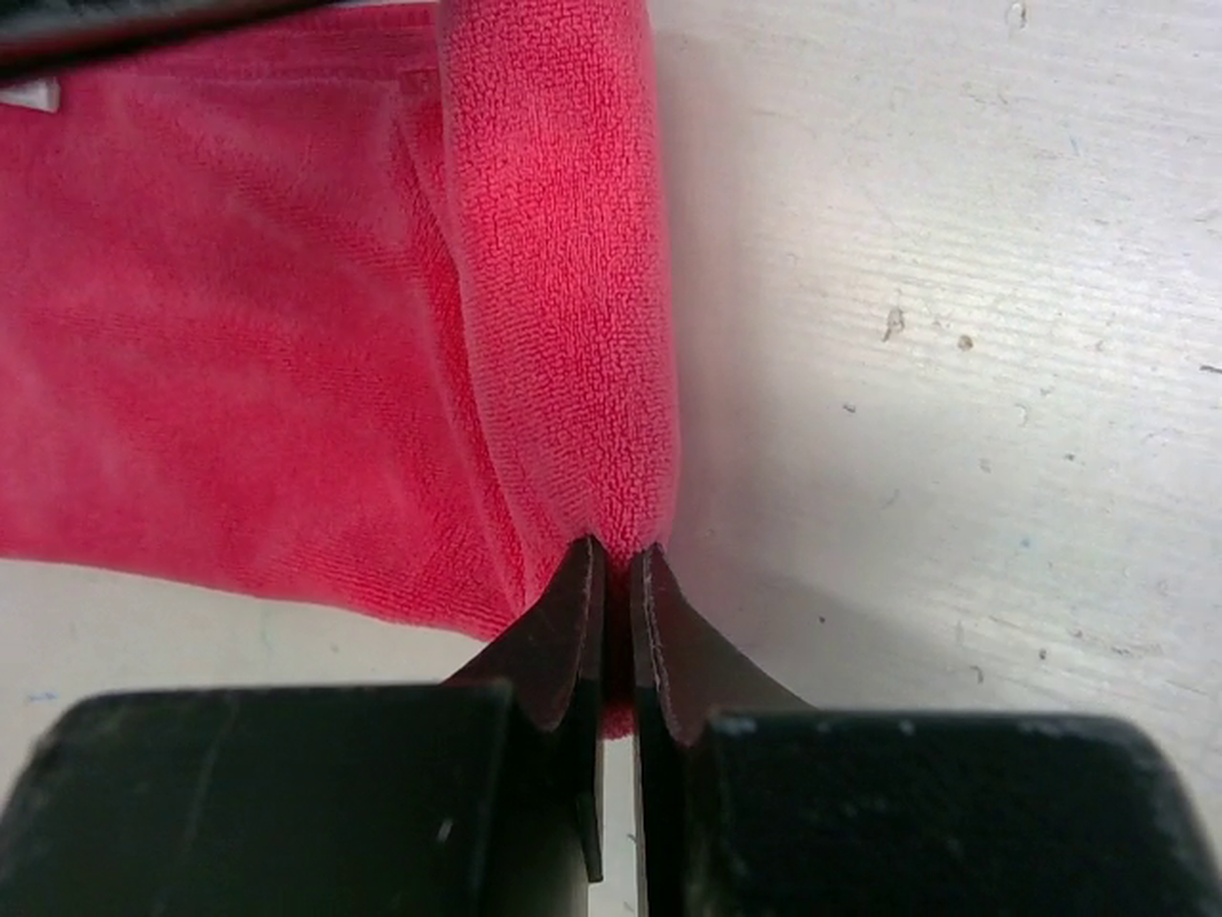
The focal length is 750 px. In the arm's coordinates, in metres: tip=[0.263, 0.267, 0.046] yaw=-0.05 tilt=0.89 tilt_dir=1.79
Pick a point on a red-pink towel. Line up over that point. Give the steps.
Red-pink towel: at (337, 295)
Going straight down, the gripper lands at: (665, 541)
Gap right in the image ≈ -0.082 m
Gap up in the image ≈ 0.061 m
Image right, in the arm's axes = (cos(yaw), sin(yaw)) = (cos(-0.05), sin(-0.05)) = (0.999, -0.050)
Image up, in the arm's axes = (-sin(yaw), cos(yaw)) = (0.050, 0.999)
Move = gap right × image right + gap up × image up = -0.082 × (0.999, -0.050) + 0.061 × (0.050, 0.999) = (-0.079, 0.065) m
Target = tip + move = (0.263, 0.267) + (-0.079, 0.065) = (0.184, 0.332) m
Length of the move = √((-0.079)² + 0.065²) = 0.102 m
Lined up before moving (within 0.02 m)? 0.102 ≥ 0.02, so no
